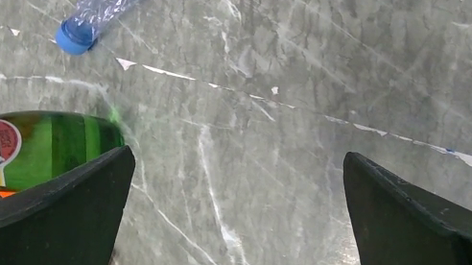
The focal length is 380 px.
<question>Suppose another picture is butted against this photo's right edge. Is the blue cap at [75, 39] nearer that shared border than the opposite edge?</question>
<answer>no</answer>
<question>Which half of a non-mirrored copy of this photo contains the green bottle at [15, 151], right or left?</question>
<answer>left</answer>
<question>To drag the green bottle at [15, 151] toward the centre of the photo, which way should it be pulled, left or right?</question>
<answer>right</answer>
